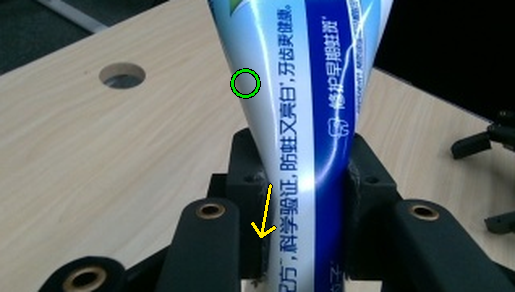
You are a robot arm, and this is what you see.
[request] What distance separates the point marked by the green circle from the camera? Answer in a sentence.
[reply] It's roughly 8.3 cm from the lens.
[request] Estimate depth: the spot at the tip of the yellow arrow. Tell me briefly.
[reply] 8.0 cm, roughly.
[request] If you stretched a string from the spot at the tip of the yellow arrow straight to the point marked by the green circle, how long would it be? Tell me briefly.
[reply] ~3.5 cm
